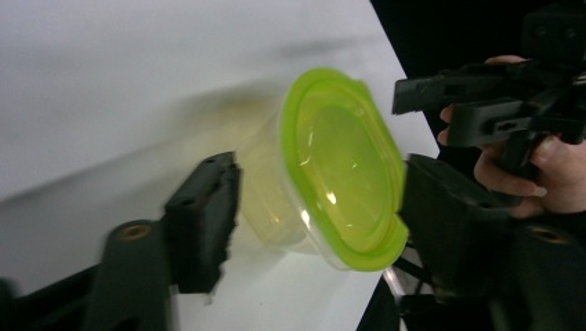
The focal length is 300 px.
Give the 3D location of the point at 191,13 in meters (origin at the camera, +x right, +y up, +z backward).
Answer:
(-0.063, 0.095, -0.186)

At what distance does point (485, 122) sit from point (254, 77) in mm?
146

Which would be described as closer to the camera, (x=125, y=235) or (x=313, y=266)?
(x=125, y=235)

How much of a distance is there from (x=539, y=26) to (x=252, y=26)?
0.210 meters

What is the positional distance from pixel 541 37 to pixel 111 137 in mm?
286

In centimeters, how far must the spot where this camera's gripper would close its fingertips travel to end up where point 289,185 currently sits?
1.1

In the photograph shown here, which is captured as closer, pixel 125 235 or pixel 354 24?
pixel 125 235

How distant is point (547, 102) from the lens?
0.561 feet

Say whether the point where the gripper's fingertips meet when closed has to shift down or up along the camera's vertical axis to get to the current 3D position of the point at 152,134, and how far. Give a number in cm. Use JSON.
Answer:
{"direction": "up", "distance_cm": 2.3}

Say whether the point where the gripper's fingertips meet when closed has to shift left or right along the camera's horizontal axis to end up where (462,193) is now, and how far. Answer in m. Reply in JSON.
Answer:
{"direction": "right", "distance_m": 0.035}

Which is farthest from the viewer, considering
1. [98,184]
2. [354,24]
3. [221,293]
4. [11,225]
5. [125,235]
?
[354,24]

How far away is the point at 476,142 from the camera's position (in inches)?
6.60

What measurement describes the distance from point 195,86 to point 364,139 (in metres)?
0.102

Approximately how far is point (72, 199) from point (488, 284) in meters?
0.142

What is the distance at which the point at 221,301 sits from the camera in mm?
145

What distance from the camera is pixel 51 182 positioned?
0.367 ft

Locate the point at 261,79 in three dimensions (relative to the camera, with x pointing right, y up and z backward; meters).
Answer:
(-0.022, 0.062, -0.215)

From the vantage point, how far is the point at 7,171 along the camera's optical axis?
10.4 cm

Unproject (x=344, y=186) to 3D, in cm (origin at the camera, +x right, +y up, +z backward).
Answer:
(2.5, -1.0, -14.7)

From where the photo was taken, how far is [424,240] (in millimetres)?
91

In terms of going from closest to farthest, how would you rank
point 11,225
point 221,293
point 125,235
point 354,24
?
point 125,235, point 11,225, point 221,293, point 354,24

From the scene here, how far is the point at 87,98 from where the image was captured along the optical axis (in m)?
0.129

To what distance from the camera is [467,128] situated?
0.535 ft

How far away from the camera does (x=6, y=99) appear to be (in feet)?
0.360

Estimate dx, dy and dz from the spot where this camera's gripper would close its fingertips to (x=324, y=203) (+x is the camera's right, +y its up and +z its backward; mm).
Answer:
(4, -9, -19)

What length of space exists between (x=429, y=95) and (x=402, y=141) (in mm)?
152

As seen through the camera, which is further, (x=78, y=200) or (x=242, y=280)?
(x=242, y=280)
